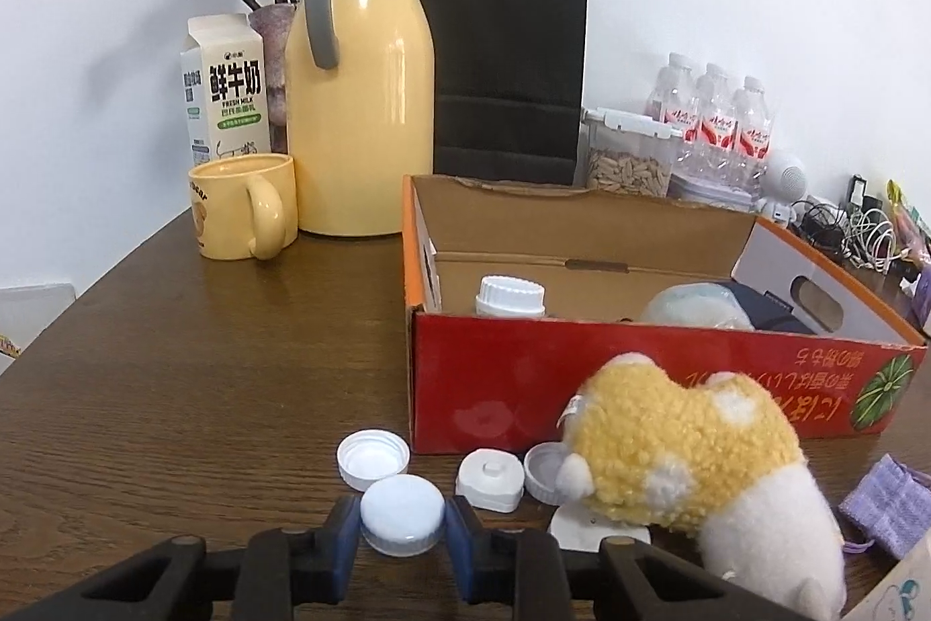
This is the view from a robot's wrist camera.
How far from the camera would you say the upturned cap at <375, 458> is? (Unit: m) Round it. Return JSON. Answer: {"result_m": 0.20}
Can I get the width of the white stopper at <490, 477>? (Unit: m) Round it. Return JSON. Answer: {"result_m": 0.03}
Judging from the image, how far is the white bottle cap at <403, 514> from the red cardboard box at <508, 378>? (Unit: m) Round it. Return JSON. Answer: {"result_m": 0.08}
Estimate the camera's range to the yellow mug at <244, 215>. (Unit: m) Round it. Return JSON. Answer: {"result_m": 0.38}
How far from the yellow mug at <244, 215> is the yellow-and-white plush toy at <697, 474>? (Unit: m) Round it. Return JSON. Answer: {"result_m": 0.37}
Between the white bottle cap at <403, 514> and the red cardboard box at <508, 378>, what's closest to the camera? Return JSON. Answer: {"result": "white bottle cap"}
